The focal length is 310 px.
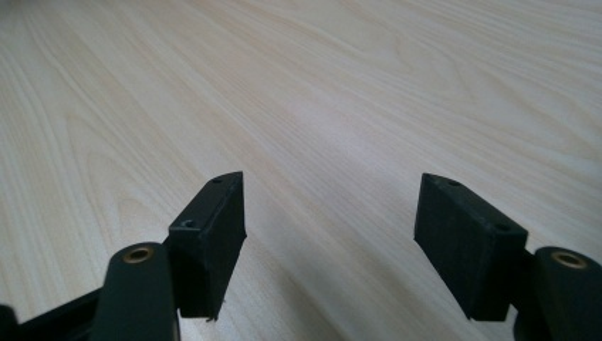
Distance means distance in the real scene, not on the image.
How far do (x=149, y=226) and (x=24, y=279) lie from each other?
56 millimetres

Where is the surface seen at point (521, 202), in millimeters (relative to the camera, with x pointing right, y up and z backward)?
(92, -13, -127)

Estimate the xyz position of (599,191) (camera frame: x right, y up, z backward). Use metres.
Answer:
(0.122, -0.008, -0.126)

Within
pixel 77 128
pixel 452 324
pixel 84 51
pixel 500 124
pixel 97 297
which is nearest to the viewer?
pixel 97 297

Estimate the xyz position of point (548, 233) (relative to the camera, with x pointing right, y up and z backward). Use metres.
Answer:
(0.096, -0.025, -0.119)

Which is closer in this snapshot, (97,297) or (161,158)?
(97,297)

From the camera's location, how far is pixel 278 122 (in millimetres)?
166

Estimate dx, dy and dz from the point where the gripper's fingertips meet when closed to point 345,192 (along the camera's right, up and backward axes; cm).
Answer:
(1.1, -0.3, -2.6)

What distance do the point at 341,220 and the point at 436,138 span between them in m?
0.06

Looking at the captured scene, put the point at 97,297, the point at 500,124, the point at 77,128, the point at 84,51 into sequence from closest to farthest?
the point at 97,297, the point at 500,124, the point at 77,128, the point at 84,51

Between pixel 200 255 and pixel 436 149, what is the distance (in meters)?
0.12

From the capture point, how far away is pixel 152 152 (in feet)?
0.54

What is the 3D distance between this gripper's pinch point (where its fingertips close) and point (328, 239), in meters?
0.03

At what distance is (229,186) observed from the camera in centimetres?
8.9

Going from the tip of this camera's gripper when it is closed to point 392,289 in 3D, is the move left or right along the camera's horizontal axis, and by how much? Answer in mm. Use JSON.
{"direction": "right", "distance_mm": 25}

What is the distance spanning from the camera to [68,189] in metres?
0.16

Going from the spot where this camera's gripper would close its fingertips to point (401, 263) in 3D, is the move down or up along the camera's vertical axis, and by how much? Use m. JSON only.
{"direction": "down", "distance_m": 0.029}

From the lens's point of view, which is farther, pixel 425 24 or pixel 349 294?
pixel 425 24

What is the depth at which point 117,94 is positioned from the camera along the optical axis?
0.20 metres

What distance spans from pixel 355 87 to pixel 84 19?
23.9 cm

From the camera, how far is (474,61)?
0.17m

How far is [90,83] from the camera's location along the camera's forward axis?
20.5cm

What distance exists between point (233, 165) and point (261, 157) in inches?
0.58

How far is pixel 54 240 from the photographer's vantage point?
14.2cm

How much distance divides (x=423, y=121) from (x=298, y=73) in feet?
0.26

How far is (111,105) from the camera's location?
0.624 ft

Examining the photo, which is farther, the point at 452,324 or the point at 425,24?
the point at 425,24
